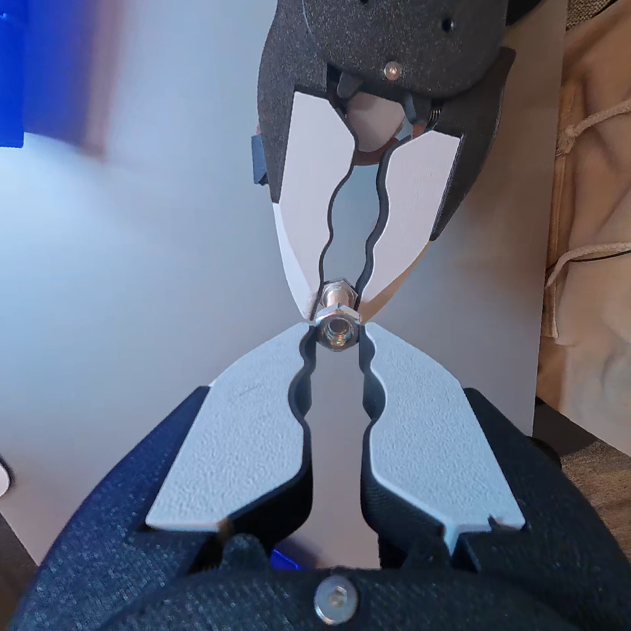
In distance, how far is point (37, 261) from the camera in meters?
0.301

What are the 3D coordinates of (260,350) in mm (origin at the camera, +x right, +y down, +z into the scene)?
(-16, 11, 111)

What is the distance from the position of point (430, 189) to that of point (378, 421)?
0.368ft

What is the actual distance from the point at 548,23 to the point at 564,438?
0.460 metres

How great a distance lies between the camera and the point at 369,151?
0.182 m

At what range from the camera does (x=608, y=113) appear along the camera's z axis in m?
0.254

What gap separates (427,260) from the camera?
31.1 cm

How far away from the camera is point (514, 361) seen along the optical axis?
0.342 metres

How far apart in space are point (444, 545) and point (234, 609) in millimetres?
34

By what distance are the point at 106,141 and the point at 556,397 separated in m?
0.486

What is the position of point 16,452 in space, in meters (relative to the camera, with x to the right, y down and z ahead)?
(-0.280, 0.131, 0.349)

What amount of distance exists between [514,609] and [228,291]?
0.293 m

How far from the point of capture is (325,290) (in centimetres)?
16.9

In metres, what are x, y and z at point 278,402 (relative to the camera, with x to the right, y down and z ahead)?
(-0.009, 0.022, 0.089)

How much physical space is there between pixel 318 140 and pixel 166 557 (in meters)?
0.144

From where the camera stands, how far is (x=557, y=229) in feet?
1.029

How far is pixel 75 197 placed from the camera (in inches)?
11.39

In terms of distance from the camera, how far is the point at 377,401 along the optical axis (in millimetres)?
94
